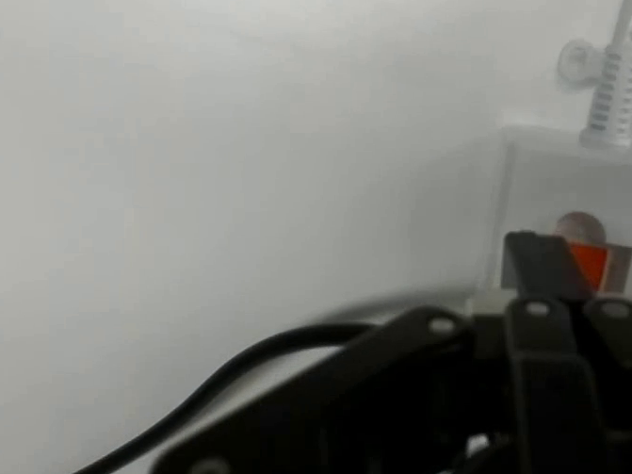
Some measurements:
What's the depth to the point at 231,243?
25.9 cm

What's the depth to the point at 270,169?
24.8 cm

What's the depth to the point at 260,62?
23.9 cm

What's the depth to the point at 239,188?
25.3 cm

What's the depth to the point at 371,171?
23.9 cm

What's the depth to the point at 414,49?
22.5 cm

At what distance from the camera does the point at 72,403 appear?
29.1 cm

